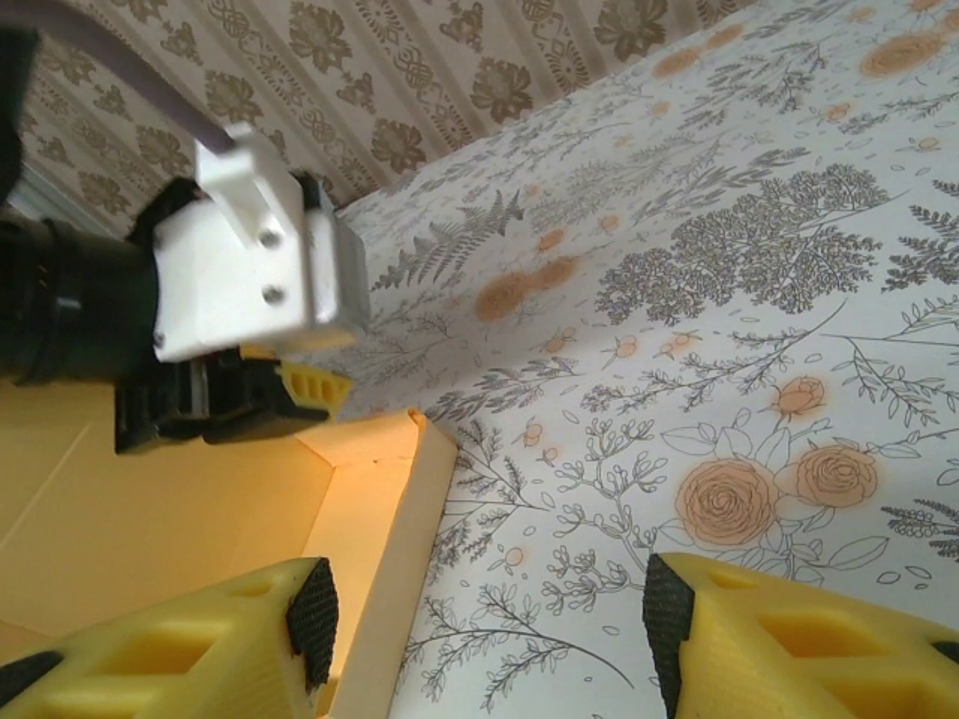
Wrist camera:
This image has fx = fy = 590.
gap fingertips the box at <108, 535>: 23.5 cm
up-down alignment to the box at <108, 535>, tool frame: down 10.6 cm
